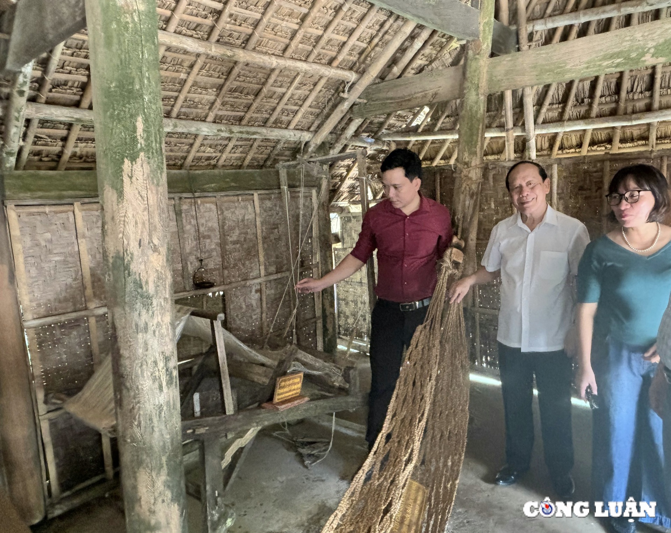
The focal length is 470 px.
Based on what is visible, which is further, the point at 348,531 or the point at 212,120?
the point at 212,120

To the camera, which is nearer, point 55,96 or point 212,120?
point 55,96

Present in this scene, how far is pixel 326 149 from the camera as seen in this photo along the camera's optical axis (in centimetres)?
373

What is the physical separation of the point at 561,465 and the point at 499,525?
400 millimetres

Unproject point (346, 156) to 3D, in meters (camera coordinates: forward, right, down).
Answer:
(3.21, 0.08, -0.75)

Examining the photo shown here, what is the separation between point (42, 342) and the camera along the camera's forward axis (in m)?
2.51

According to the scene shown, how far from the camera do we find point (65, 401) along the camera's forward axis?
237 cm

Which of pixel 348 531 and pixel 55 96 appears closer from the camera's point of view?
pixel 348 531

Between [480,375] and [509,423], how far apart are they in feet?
6.11

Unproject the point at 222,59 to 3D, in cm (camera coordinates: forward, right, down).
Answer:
(261, -63, -115)

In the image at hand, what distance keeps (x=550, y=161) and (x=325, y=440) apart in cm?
256

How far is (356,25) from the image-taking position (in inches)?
112

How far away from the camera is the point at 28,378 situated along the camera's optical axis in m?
2.42

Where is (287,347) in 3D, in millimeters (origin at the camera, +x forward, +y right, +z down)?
(2979, -304, 510)

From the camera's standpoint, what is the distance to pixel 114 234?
119cm

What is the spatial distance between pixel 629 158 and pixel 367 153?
83.0 inches

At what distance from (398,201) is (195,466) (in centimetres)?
203

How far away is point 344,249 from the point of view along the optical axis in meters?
5.50

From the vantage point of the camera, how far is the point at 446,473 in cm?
172

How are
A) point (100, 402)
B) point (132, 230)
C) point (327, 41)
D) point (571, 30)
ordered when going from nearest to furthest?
point (132, 230) → point (100, 402) → point (327, 41) → point (571, 30)

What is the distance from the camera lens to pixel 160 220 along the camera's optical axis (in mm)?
1246

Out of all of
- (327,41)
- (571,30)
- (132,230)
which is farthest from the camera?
(571,30)

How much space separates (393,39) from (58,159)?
81.5 inches
